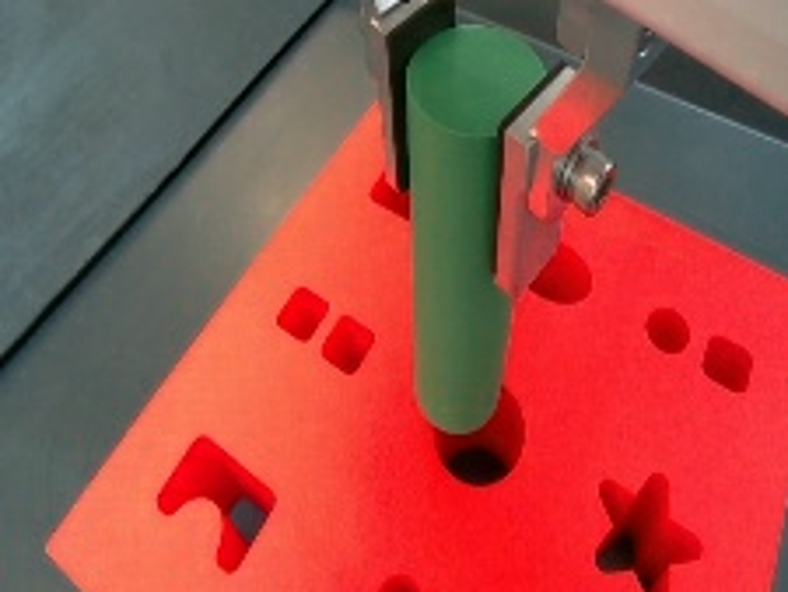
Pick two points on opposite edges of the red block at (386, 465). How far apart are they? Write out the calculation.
Real size: about 23.4 cm
Edges: (159, 391), (768, 589)
Size in pixels = sqrt((768 - 159)^2 + (589 - 391)^2) = 640 px
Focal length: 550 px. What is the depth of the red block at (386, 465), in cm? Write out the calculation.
Distance = focal length * real size / size in pixels = 550 * 23.4 / 640 = 20.1 cm
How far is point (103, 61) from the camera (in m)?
0.329
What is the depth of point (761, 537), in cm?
19.0
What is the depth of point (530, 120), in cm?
11.1
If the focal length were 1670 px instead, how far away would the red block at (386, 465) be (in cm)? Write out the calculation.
Distance = focal length * real size / size in pixels = 1670 * 23.4 / 640 = 61.1 cm
